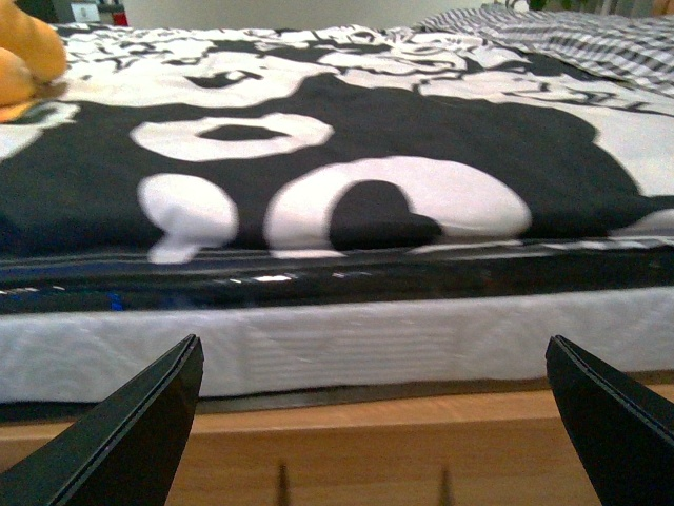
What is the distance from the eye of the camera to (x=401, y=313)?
200 mm

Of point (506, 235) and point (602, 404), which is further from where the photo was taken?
point (506, 235)

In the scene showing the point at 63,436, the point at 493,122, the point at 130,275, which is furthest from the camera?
the point at 493,122

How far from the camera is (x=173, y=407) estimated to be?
83mm

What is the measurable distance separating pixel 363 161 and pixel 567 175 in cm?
11.1

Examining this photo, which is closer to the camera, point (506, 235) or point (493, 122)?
point (506, 235)

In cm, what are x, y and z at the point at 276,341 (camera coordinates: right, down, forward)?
(-2.9, 4.0, 20.1)

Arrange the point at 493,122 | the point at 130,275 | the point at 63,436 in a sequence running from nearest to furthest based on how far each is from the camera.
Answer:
the point at 63,436, the point at 130,275, the point at 493,122

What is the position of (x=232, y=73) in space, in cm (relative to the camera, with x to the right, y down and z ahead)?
(-11.4, -20.0, 45.4)

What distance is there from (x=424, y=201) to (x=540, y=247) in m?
0.060

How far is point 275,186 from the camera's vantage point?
21.3cm

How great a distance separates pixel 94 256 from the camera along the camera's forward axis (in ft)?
0.635

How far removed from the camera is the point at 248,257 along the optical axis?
19.7 centimetres

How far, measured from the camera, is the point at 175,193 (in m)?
0.202

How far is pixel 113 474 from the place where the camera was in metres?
0.065

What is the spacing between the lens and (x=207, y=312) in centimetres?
19.4

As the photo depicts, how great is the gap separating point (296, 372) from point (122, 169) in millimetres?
142

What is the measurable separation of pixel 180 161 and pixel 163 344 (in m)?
0.100

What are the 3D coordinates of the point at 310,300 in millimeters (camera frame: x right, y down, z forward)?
(-13, 21, 199)

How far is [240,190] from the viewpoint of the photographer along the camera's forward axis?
21.0cm

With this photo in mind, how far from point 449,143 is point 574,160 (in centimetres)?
7.1

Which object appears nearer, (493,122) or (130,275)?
(130,275)

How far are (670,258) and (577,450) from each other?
6.43 inches
